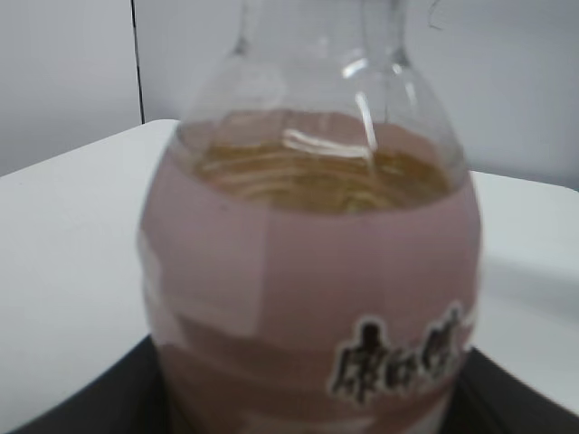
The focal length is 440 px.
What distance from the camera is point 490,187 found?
0.435 m

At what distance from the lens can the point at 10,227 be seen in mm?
349

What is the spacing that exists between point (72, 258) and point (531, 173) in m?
0.425

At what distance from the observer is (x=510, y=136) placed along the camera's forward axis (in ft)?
1.471

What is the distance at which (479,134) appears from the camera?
1.515ft

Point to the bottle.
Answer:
(312, 271)

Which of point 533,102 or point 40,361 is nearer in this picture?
point 40,361

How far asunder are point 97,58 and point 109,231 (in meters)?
0.296

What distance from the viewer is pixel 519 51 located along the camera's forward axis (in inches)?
16.38

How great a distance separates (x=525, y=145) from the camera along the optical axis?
445mm

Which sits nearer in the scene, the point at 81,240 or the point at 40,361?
the point at 40,361

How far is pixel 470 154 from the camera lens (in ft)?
1.551

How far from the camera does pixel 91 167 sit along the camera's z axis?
45.5 centimetres

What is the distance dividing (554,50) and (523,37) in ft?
0.094

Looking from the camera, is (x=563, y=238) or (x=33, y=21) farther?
(x=33, y=21)

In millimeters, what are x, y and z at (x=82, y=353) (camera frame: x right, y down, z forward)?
(-114, 81, 243)

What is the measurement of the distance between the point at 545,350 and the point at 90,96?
540mm

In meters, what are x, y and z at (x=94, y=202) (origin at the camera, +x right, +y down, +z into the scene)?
(-0.174, -0.002, 0.393)
